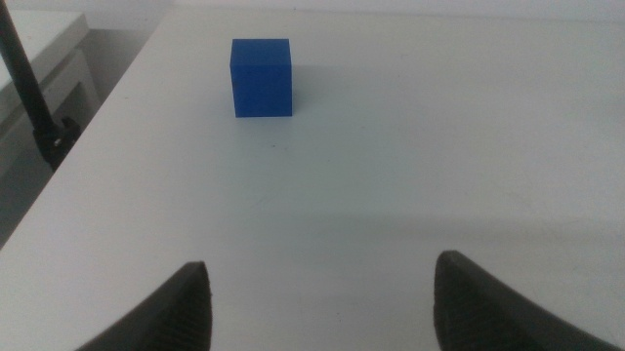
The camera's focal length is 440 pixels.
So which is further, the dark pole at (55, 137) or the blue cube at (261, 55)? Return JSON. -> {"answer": "dark pole"}
